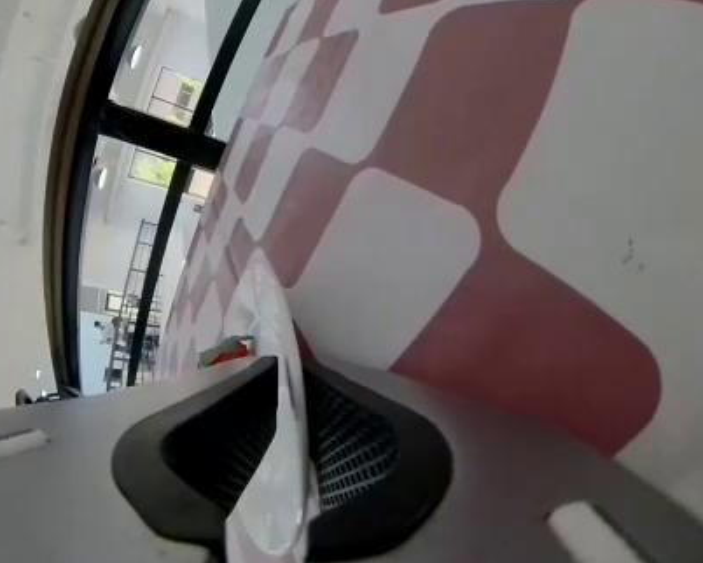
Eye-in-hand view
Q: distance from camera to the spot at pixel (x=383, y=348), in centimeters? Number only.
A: 9.9
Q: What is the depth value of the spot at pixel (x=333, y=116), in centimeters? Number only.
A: 13.8
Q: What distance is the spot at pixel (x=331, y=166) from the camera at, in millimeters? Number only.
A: 134
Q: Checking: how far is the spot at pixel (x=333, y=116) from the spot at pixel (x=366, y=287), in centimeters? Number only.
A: 10.5
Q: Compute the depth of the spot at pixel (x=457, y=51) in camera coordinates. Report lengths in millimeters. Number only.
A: 80
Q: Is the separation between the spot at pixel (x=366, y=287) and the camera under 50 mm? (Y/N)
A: N
